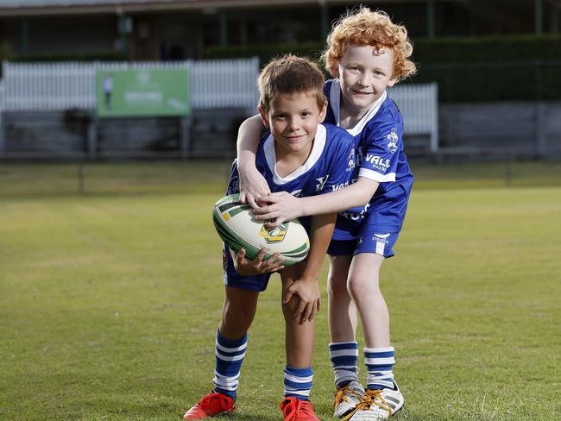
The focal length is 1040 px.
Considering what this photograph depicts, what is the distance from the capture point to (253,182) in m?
4.32

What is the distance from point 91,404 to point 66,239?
877 cm

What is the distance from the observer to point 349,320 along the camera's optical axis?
5055 mm

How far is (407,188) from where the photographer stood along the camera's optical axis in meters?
5.02

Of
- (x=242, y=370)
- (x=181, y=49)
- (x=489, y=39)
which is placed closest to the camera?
(x=242, y=370)

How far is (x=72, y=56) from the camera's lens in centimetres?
3106

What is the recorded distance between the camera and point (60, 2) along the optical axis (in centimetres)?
3331

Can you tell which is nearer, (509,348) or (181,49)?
(509,348)

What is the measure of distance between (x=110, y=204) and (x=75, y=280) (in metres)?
9.82

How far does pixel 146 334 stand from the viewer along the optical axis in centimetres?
687

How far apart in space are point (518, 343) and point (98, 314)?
3.17 metres

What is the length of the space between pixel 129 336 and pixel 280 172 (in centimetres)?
276

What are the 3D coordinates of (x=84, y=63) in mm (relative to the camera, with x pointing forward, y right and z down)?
(30078, -5694, -4267)

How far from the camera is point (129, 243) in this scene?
503 inches

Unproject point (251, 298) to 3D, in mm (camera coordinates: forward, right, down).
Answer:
(4621, -129, 394)

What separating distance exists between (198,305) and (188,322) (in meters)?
0.73

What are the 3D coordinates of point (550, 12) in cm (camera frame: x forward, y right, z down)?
(3919, 1019, -748)

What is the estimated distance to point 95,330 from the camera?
7.06m

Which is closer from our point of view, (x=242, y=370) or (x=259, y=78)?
(x=259, y=78)

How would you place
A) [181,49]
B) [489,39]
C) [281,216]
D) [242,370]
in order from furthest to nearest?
1. [181,49]
2. [489,39]
3. [242,370]
4. [281,216]

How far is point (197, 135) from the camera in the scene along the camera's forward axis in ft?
95.9

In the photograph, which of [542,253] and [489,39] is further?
[489,39]

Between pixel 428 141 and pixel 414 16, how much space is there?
7062 mm
